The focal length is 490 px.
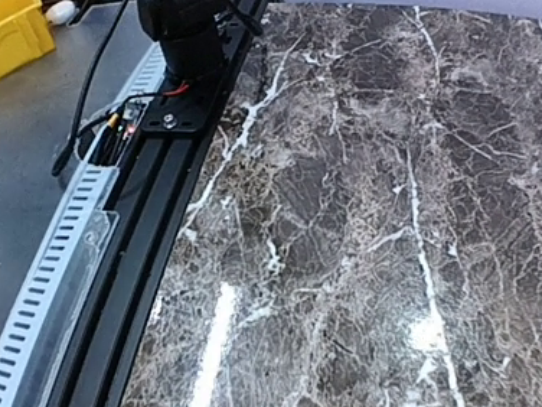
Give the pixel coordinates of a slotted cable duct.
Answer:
[41,312]

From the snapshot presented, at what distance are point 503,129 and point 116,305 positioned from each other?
374mm

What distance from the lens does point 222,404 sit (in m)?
0.305

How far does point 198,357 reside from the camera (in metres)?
0.329

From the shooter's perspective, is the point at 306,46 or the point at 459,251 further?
the point at 306,46

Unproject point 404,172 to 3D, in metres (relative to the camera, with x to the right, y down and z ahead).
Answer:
(0.112, -0.027, 0.407)

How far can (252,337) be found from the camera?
1.093 ft

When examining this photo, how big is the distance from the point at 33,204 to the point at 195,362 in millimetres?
238

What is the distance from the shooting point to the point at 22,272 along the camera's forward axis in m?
0.392

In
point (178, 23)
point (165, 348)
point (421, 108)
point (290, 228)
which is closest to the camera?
point (165, 348)

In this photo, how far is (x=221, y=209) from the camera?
40.7 cm

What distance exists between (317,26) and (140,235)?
1.087 ft

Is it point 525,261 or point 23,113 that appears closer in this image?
point 525,261

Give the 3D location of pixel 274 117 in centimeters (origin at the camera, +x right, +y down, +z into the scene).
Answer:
(0.3, -8.2, 47.0)

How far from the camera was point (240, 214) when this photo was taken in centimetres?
40.2

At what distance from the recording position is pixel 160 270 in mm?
378

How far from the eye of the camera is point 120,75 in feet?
1.820

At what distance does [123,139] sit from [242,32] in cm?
19.6
